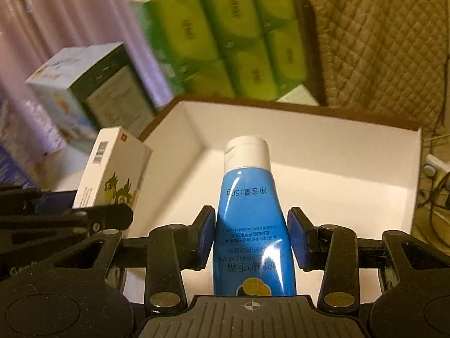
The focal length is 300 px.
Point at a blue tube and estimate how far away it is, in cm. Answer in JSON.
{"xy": [251, 217], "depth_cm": 13.2}
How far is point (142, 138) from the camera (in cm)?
38.3
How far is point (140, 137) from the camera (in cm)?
37.9
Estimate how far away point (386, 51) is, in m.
0.62
